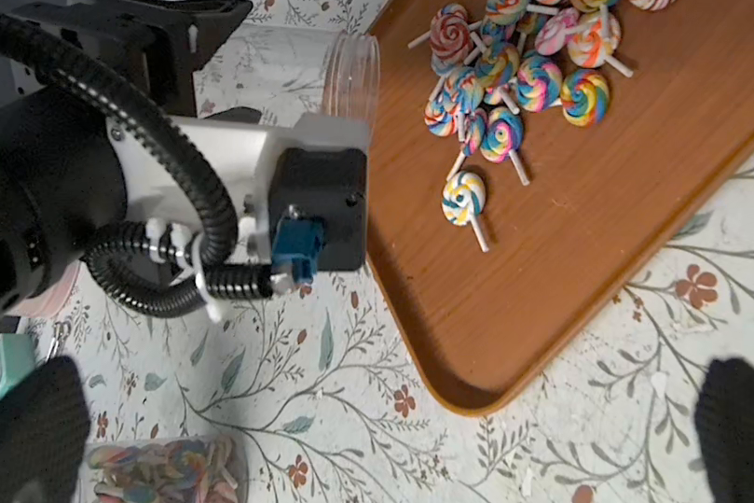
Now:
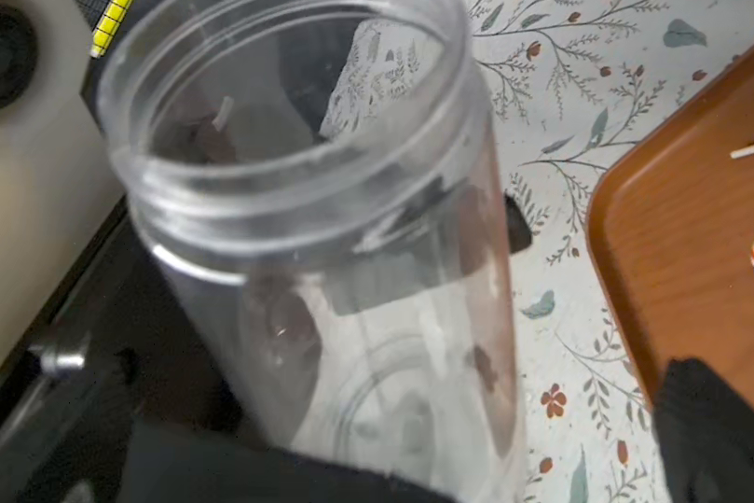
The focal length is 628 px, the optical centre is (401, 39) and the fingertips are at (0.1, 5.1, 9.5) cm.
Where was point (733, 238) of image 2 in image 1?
[415, 110]
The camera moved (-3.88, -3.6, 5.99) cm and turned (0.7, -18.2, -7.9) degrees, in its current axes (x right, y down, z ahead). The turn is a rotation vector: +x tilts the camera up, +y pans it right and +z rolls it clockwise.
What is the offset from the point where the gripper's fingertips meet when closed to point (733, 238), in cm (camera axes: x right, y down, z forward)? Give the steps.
Match in image 1: (415, 110)
Lens distortion: small
Without the rotation = (415, 110) rotated by (-0.7, 18.2, 7.9) degrees = (611, 138)
Parallax in x = 611 - 733 = -122 px
Pixels from centre = 611 - 401 = 210 px
Depth = (focal length · move right - pixels from centre · move ahead) / parallax = (628 · (-3.88) - 210 · 5.99) / (-122) = (-2436.64 - 1257.9) / (-122) = -3694.54 / (-122) = 30.3 cm
Right of the camera ≈ 16.1 cm
Down from the camera ≈ 9.0 cm
Offset = (right, down, depth) - fingertips = (16.1, 9.0, 30.3) - (0.1, 5.1, 9.5) = (16.0, 3.9, 20.8) cm
Between the fingers? no
